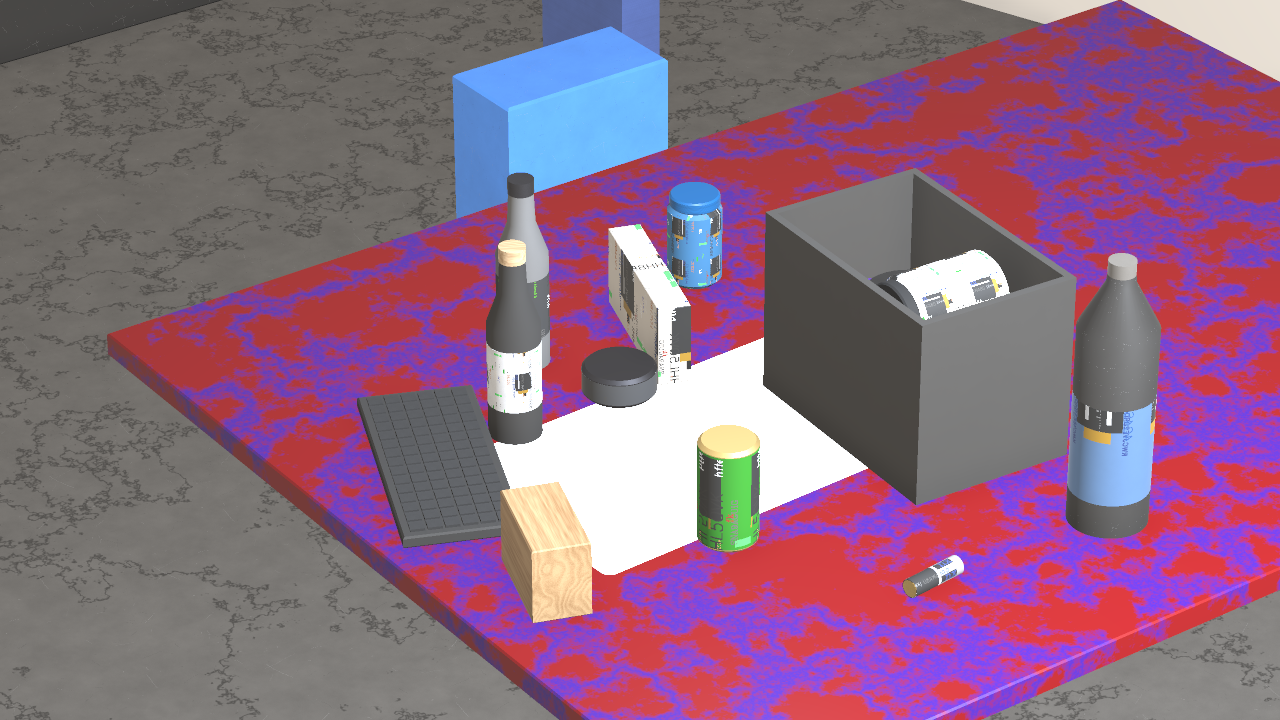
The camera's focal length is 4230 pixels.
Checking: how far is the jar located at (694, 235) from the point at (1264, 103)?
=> As the crow flies, the jar located at (694, 235) to the point at (1264, 103) is 2.9 feet.
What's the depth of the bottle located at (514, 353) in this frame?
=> Looking through the camera, the bottle located at (514, 353) is about 15.0 feet away.
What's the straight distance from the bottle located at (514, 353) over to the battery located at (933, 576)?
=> The Euclidean distance from the bottle located at (514, 353) to the battery located at (933, 576) measures 1.8 feet.
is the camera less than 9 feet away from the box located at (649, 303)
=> No.
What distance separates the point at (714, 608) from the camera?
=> From the lens, the point at (714, 608) is about 14.3 feet away.
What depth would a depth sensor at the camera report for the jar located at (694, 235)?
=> The z-distance from the camera to the jar located at (694, 235) is 16.1 feet.
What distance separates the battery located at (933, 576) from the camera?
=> The battery located at (933, 576) appears at a camera distance of 14.3 feet.
